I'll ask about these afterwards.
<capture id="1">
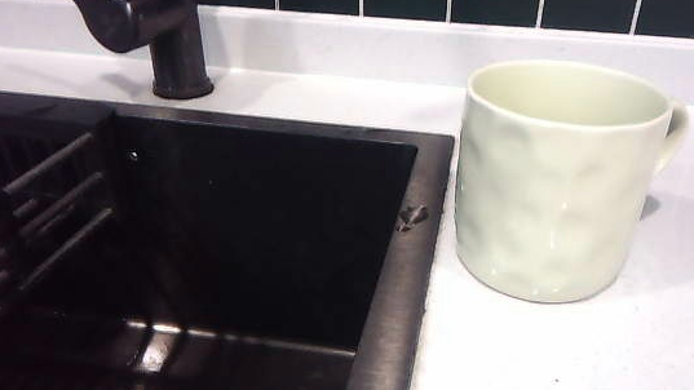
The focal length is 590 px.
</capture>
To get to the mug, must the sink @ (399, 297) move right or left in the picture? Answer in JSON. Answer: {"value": "right"}
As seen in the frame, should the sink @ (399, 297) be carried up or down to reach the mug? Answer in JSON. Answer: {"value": "up"}
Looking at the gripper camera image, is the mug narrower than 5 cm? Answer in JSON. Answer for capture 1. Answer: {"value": false}
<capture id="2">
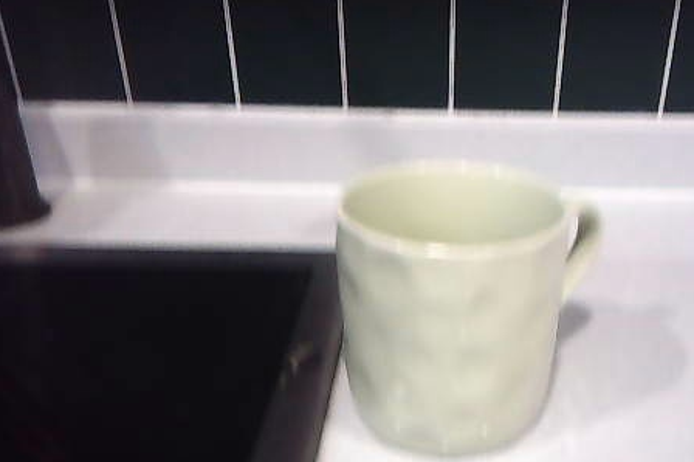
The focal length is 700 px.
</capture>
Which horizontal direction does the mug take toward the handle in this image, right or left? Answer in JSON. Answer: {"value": "right"}
